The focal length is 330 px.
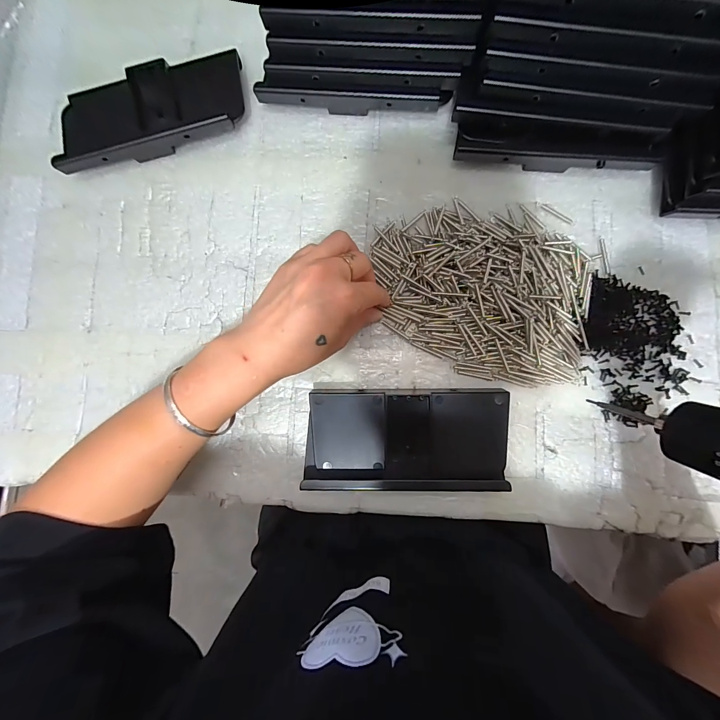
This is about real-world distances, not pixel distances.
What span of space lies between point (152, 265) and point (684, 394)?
1.617 feet

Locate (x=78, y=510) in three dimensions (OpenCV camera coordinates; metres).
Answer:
(-0.168, 0.090, 0.195)

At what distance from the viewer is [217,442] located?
29.7 centimetres

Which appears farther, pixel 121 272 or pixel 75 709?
pixel 121 272

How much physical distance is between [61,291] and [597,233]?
19.88 inches

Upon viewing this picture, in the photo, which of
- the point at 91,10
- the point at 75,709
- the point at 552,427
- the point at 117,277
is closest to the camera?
the point at 75,709

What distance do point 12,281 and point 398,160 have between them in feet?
1.296

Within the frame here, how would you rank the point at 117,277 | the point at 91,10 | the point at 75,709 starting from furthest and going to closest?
the point at 91,10 → the point at 117,277 → the point at 75,709

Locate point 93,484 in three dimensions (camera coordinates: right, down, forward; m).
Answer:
(-0.165, 0.077, 0.202)

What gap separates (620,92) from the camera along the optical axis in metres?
0.246

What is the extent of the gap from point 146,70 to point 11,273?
236 mm

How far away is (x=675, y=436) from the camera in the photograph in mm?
165

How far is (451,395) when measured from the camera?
0.275m

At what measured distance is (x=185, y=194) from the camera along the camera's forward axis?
1.044 ft

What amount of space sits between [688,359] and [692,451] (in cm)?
17.9

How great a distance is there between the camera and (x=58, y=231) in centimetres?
32.3

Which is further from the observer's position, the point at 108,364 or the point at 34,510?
the point at 108,364

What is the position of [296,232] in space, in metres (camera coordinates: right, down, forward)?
(-0.060, -0.121, 0.311)

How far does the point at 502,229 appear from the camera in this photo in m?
0.294

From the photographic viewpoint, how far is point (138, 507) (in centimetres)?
21.6

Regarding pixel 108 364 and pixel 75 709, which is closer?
pixel 75 709

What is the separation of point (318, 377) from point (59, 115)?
1.212 ft

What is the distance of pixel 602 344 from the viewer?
0.285 meters
